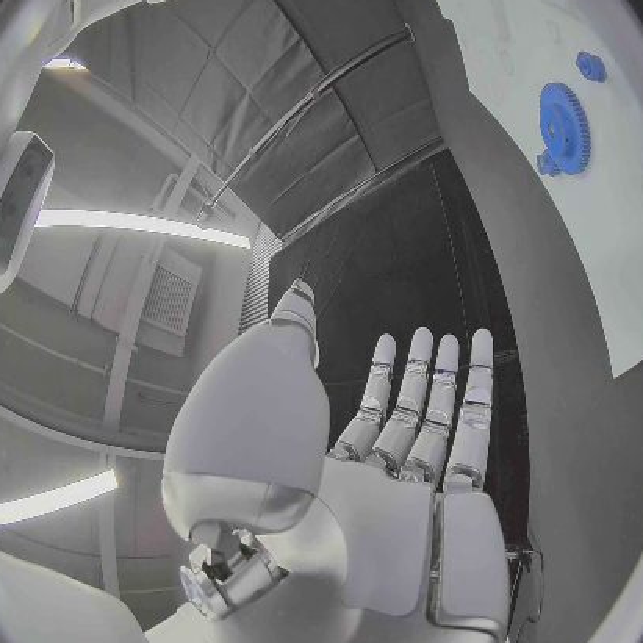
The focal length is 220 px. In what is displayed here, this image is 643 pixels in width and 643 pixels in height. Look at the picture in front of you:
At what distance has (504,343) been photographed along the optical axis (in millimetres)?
549

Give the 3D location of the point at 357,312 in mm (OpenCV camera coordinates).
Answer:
(138, -29, 817)

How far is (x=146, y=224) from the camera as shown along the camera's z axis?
1.17 m

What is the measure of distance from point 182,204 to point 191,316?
1091 mm

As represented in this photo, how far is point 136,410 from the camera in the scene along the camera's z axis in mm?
1415

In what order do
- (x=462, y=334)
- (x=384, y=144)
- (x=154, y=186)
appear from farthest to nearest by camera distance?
(x=154, y=186) > (x=384, y=144) > (x=462, y=334)

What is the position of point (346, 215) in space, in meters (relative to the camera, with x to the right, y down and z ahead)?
(0.113, -0.386, 0.923)

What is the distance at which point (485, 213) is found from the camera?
401 millimetres

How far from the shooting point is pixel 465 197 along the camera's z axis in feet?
2.30

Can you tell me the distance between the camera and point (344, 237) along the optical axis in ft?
2.97

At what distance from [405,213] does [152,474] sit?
2335 mm

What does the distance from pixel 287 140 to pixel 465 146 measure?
35.47 inches

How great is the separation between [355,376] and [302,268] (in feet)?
1.54

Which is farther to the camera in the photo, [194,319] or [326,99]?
[194,319]

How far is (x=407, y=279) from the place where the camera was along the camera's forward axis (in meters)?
0.76

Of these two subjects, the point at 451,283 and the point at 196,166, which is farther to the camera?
the point at 196,166

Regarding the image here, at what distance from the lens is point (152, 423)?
151.5 cm

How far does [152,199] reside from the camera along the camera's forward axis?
1843mm

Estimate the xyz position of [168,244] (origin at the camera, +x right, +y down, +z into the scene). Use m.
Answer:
(-1.588, -0.659, 1.840)

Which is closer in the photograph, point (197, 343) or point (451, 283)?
point (451, 283)

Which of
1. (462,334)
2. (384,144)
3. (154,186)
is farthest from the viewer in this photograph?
(154,186)

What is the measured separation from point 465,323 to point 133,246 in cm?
247.6

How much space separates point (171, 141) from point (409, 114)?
2.84m
